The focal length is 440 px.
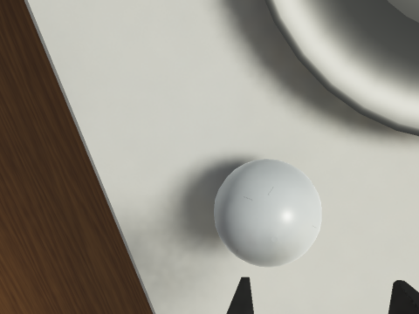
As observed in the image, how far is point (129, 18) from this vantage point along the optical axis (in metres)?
0.172

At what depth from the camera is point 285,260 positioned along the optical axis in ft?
0.535

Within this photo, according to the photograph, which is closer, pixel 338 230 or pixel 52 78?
pixel 338 230

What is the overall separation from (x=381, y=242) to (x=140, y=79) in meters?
0.133

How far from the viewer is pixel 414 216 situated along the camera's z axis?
201mm

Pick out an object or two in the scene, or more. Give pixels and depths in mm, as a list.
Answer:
- ball [267, 212]: 155 mm

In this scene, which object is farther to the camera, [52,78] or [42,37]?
[52,78]

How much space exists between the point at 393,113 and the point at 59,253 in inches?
42.87

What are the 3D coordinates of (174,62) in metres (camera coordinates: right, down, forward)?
(-0.014, -0.038, 0.178)

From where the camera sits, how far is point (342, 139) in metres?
0.188

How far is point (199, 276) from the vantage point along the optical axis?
0.211 meters

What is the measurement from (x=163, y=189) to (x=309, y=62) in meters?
0.084

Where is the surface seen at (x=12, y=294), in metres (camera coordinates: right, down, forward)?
(-0.517, 0.361, 1.163)

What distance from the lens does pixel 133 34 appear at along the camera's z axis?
0.572ft

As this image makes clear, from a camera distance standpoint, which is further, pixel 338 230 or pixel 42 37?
pixel 338 230

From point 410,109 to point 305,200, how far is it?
0.177 ft

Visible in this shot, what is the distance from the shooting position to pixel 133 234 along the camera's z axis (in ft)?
0.668

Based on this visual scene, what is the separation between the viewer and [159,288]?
0.699 feet
